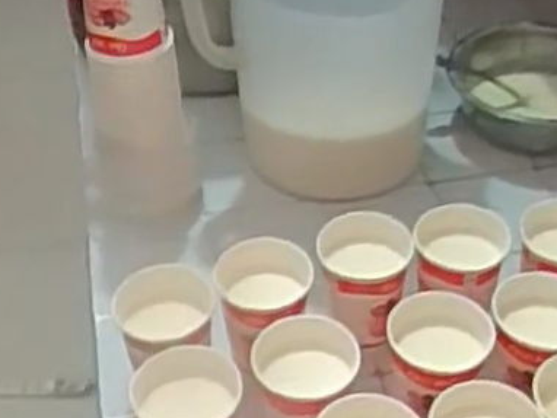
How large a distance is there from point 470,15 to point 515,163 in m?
0.42

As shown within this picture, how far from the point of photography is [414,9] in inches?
30.32

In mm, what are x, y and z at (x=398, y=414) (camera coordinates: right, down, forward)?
(73, 125, 636)

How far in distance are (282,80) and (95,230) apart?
0.668 feet

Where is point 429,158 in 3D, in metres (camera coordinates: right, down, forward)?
(0.141, -0.048, 0.965)

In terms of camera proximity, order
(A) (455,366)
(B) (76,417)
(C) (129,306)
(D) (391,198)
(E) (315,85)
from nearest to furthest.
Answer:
(A) (455,366)
(C) (129,306)
(E) (315,85)
(D) (391,198)
(B) (76,417)

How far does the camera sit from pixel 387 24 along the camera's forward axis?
77.5cm

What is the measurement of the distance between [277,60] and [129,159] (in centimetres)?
15.2

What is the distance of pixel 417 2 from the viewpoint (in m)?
0.77

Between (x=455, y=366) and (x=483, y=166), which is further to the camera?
(x=483, y=166)

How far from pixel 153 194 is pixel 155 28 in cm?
16.6

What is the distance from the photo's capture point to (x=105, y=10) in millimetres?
769

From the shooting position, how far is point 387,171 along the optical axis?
35.28 inches

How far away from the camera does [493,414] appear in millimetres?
642

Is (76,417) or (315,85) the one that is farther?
(76,417)

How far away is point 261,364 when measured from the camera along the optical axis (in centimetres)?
69.0

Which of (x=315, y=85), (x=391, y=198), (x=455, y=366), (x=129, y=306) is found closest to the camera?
(x=455, y=366)

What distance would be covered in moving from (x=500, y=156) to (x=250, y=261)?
316mm

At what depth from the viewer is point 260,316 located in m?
0.71

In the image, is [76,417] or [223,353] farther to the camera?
[76,417]

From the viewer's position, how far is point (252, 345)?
0.69 meters

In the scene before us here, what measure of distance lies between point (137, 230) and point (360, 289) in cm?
23.3

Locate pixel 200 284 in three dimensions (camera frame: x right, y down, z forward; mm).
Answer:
(-55, 53, 731)
